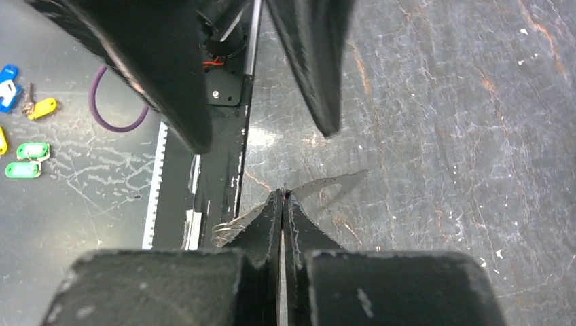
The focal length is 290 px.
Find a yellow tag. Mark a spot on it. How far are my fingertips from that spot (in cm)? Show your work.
Where the fingertips would meet: pixel (283, 197), depth: about 15.0 cm
Yellow tag: pixel (45, 106), depth: about 43.9 cm
Forward = object depth - fingertip depth = 43.9 - 15.0 = 28.9 cm
Right of the fingertips: about -36.3 cm
Down from the fingertips: about -10.3 cm
Total distance = sqrt(forward^2 + right^2 + down^2) = sqrt(28.9^2 + (-36.3)^2 + (-10.3)^2) = 47.5 cm
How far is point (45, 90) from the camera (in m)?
0.449
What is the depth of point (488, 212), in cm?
38.9
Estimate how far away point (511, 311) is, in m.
0.372
